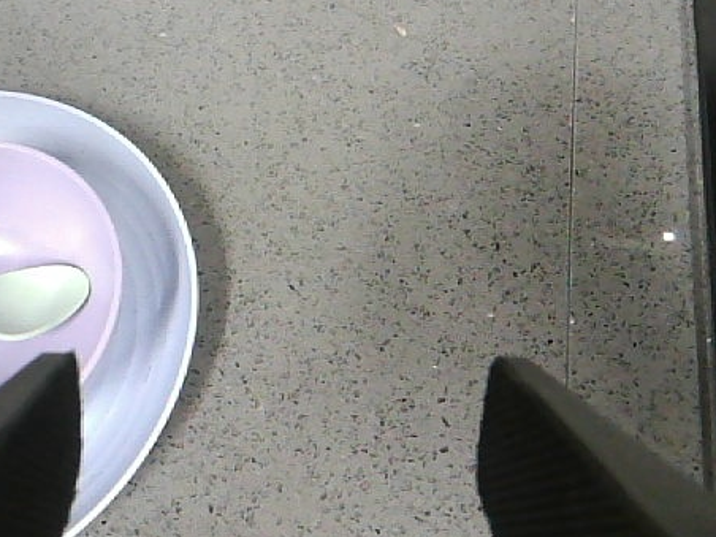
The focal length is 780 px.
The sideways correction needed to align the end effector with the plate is 0.06 m to the left.
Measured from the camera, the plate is 0.35 m away.
